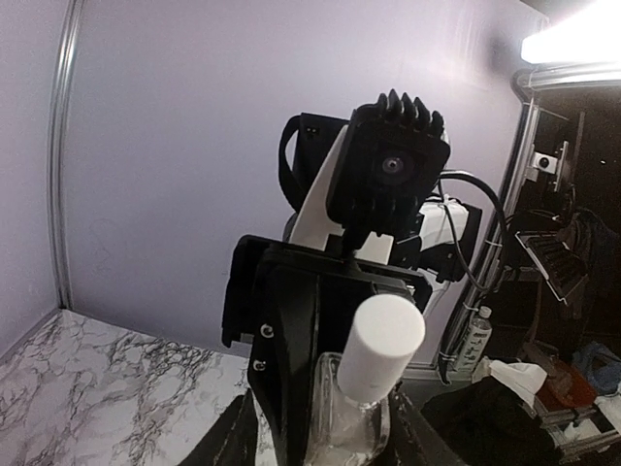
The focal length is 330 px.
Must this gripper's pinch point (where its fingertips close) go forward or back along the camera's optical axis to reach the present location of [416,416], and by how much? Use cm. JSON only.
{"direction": "back", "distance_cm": 1.9}

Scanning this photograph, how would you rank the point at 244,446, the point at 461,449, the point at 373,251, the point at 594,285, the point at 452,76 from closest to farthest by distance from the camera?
the point at 244,446 → the point at 373,251 → the point at 461,449 → the point at 452,76 → the point at 594,285

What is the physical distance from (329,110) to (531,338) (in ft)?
4.406

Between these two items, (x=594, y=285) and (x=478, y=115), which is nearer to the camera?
(x=478, y=115)

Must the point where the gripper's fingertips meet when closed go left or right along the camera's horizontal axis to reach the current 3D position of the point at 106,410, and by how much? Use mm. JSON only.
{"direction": "left", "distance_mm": 378}

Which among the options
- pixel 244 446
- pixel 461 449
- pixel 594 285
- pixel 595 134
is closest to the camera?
pixel 244 446

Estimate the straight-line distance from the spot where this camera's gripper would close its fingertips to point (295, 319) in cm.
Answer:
3.6

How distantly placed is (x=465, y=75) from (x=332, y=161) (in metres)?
0.597

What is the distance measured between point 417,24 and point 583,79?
32.9 centimetres

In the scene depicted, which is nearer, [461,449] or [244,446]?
[244,446]

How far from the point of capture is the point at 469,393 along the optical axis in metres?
0.583

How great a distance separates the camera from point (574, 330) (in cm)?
121.1

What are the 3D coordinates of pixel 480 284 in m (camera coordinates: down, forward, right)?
(0.106, 0.691, 0.380)

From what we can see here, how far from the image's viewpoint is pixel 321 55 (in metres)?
0.553

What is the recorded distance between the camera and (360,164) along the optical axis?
0.112 m

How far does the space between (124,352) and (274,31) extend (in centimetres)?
72.5

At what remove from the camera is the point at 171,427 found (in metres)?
0.464

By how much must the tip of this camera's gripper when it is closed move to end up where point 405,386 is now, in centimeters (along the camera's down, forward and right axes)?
(29.6, 61.3, 20.8)

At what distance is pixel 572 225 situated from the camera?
114.4 cm

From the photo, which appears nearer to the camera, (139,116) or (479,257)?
(139,116)

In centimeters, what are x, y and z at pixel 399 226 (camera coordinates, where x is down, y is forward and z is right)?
(-0.5, 12.8, 3.3)

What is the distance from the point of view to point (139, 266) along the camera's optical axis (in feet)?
2.233

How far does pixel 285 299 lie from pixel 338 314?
1.16 inches

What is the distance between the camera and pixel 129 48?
527mm

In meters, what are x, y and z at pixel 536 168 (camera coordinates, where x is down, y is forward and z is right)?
(-0.154, 0.594, 0.478)

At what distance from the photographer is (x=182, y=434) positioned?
460mm

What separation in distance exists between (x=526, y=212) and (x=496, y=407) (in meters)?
0.422
